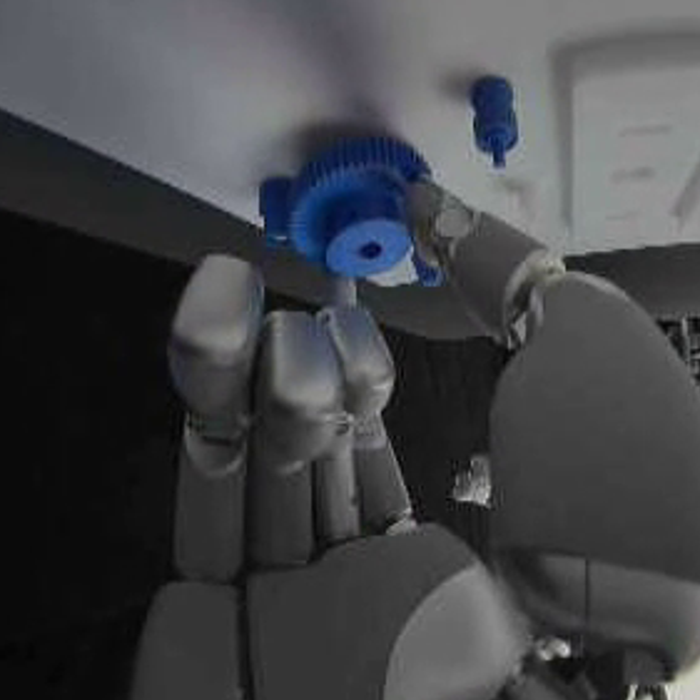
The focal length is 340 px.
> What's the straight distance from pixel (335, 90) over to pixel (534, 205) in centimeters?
11.4
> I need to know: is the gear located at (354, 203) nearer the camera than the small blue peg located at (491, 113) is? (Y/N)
N.
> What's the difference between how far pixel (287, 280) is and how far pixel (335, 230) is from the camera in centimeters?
17.7
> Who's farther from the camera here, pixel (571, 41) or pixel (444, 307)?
pixel (444, 307)
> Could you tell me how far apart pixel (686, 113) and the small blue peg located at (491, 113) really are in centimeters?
6.7
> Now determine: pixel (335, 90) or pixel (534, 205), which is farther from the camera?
pixel (534, 205)
